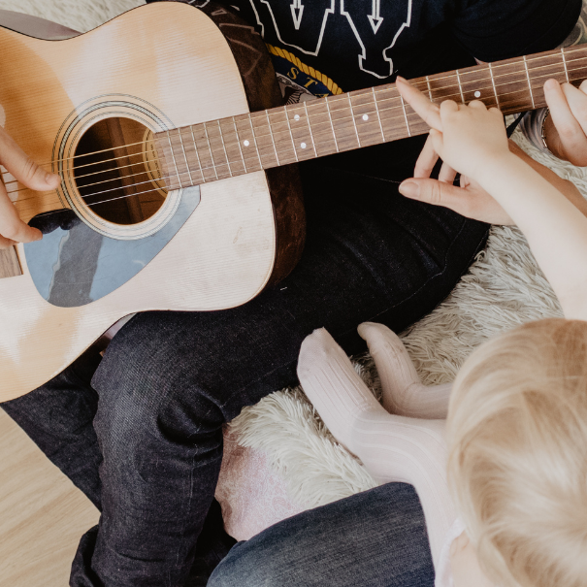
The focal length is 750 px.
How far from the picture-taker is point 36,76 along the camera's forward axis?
3.32 ft

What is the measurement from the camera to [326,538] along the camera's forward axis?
92cm

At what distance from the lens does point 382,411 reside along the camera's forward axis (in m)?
1.02

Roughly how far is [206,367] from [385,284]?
27 cm

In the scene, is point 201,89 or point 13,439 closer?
point 201,89

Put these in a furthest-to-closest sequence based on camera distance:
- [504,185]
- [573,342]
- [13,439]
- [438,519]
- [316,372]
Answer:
[13,439] > [316,372] > [438,519] > [504,185] > [573,342]

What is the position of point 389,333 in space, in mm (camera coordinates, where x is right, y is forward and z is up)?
(138, 1062, -57)

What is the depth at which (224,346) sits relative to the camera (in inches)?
39.7

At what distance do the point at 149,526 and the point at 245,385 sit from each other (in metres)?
0.23

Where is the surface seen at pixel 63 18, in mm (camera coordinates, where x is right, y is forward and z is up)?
(-433, 1518, 523)

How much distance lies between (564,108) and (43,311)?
2.27 ft

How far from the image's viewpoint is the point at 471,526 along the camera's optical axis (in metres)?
0.57

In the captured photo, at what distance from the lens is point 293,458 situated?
1.06 m

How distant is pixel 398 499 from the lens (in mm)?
923

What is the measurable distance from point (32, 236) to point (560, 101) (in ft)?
2.15

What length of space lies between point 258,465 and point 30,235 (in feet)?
1.47

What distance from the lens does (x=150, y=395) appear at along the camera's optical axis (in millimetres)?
986

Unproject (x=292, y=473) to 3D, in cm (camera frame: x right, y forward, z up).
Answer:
(0, 106, -26)

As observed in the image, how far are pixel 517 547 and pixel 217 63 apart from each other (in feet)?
2.17

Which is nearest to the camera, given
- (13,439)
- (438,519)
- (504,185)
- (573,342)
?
(573,342)

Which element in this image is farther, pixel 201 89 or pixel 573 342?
pixel 201 89

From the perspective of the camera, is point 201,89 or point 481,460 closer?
point 481,460

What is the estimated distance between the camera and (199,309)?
3.22ft
